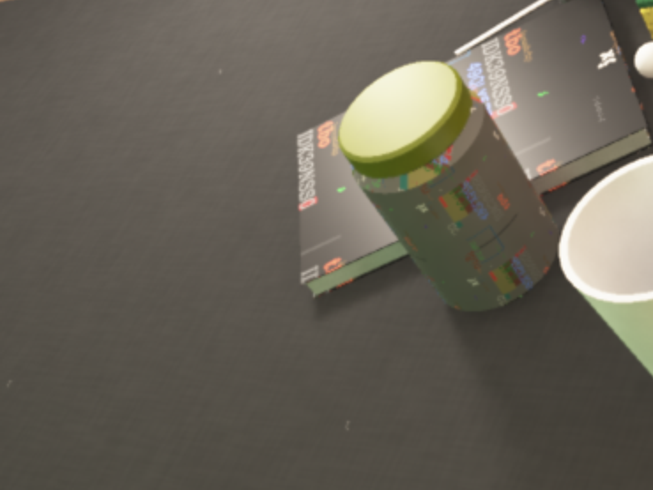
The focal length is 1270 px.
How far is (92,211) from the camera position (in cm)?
94.5

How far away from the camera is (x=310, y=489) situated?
0.635 metres

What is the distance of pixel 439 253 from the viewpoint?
2.037 feet

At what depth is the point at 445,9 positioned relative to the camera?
0.877m

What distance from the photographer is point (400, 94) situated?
0.611 metres

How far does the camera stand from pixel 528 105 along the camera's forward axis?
0.730m

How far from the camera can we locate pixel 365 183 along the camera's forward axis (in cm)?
61.0
